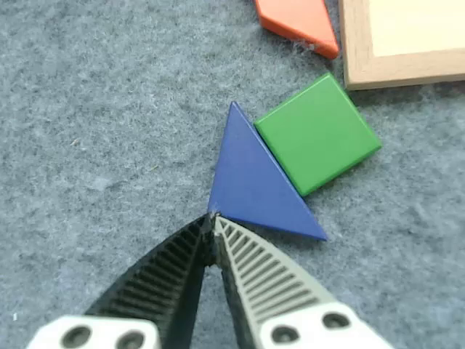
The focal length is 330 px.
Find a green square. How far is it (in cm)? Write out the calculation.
Position in the image: (318, 134)
Edges: (278, 161), (356, 108)
Apparent size = √((356 − 278)² + (161 − 108)²) = 94 px
Real size ≈ 3.5 cm
Distance = focal length × real size ÷ apparent size = 330 × 3.5 ÷ 94 = 12.3 cm
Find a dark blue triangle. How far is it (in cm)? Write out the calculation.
Position in the image: (250, 185)
Edges: (218, 212), (282, 169)
Apparent size = √((282 − 218)² + (212 − 169)²) = 77 px
Real size ≈ 3.0 cm
Distance = focal length × real size ÷ apparent size = 330 × 3.0 ÷ 77 = 12.9 cm
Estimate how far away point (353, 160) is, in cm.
12.1
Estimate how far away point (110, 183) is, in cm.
14.7
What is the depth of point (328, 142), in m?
0.12
